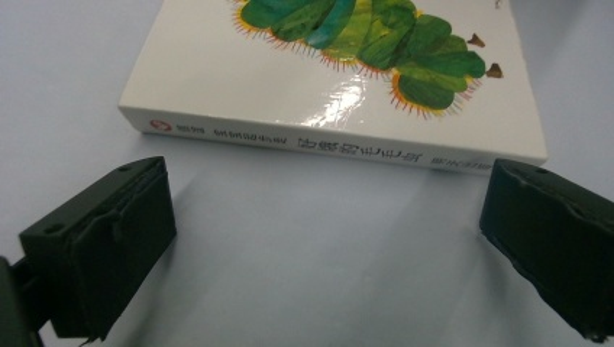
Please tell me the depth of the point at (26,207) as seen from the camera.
103mm
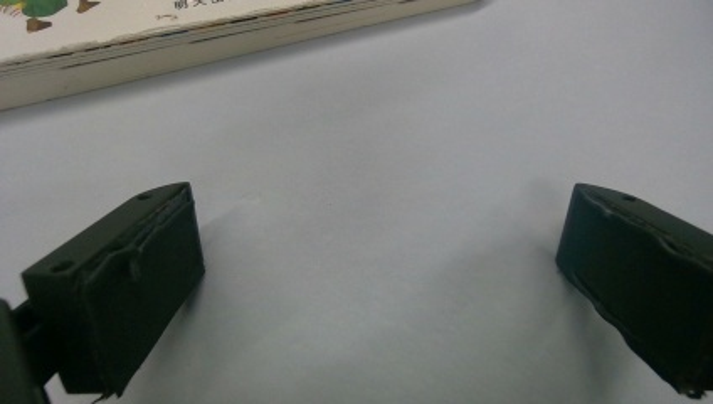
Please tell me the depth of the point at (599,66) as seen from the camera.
123mm
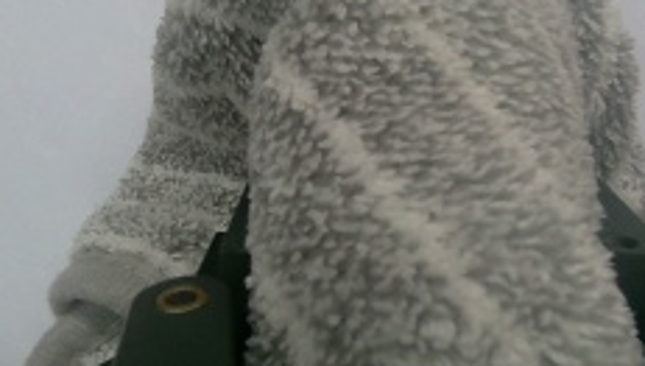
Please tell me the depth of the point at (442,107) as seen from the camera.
63mm
